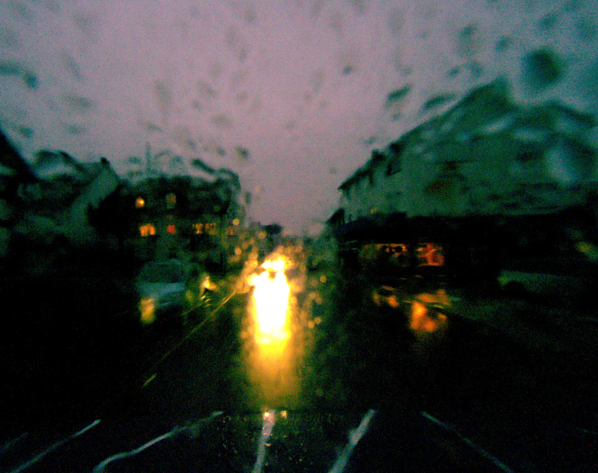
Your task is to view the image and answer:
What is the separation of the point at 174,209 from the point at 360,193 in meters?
20.3

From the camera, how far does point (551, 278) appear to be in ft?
32.1

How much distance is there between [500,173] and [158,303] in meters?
23.0

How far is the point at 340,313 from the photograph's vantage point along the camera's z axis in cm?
842

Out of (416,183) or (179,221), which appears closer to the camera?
(416,183)

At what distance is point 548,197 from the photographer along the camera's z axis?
21263mm

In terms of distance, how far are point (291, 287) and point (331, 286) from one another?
7.20 feet

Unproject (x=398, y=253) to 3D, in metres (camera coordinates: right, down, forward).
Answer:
(7.43, 1.40, 23.35)

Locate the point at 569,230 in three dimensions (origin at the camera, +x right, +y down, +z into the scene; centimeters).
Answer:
(1720, -29, 2087)

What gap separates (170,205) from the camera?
3306 cm

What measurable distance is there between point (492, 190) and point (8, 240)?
2499 centimetres

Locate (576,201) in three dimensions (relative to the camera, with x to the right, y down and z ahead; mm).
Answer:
(17585, -2125, 21041)

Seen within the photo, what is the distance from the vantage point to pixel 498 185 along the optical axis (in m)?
21.3

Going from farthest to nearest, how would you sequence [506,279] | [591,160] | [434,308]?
[591,160] → [506,279] → [434,308]

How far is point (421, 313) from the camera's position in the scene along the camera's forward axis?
69.1 feet

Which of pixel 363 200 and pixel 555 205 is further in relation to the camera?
pixel 363 200

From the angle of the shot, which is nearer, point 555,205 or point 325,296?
point 325,296

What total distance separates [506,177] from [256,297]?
62.2 feet

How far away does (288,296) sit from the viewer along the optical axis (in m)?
12.1

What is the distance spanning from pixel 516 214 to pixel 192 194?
3019cm

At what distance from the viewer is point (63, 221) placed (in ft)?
96.3

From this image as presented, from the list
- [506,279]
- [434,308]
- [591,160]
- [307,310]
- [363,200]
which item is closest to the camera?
[307,310]

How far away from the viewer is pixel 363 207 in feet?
102
